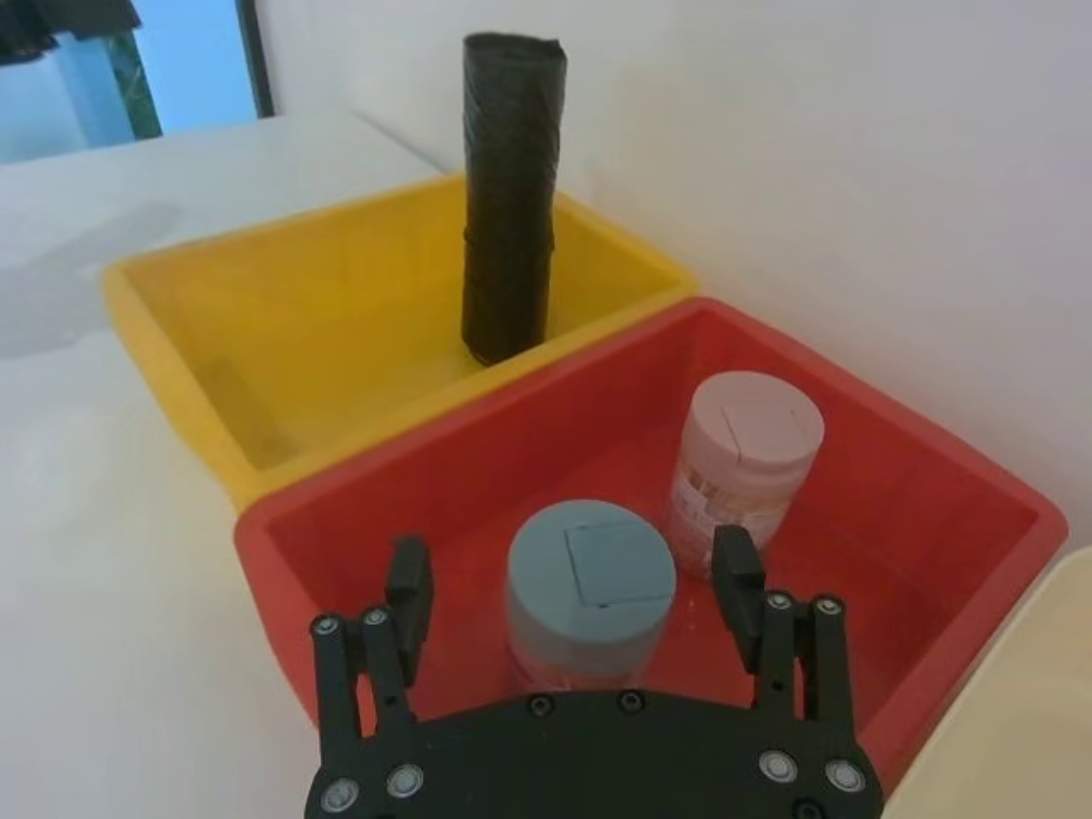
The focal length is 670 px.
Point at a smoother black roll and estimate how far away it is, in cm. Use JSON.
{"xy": [514, 75], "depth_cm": 26.5}
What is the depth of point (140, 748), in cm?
22.3
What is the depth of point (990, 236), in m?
0.274
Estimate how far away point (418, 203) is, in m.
0.389
